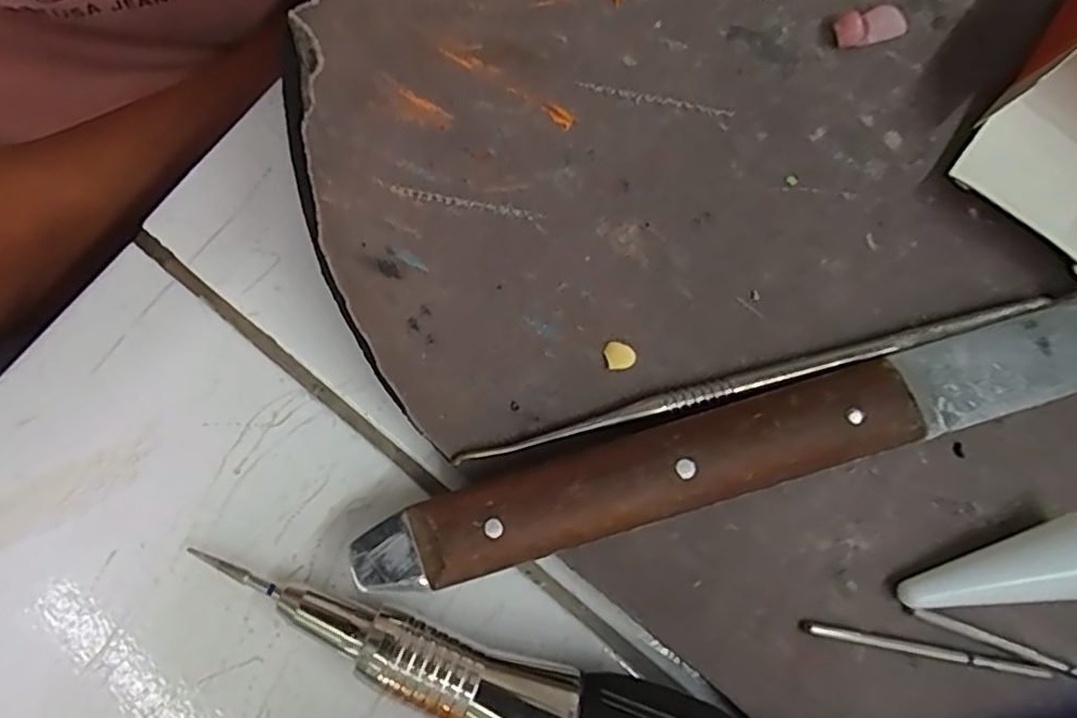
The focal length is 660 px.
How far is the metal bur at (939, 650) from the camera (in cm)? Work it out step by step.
Endpoints: (798, 626), (1054, 675)
Actual span ≈ 4.7 cm
Span in pixels = sqrt((1054 - 798)^2 + (675 - 626)^2) = 261 px
Distance = focal length * actual span / span in pixels = 660 * 4.7 / 261 = 11.9 cm
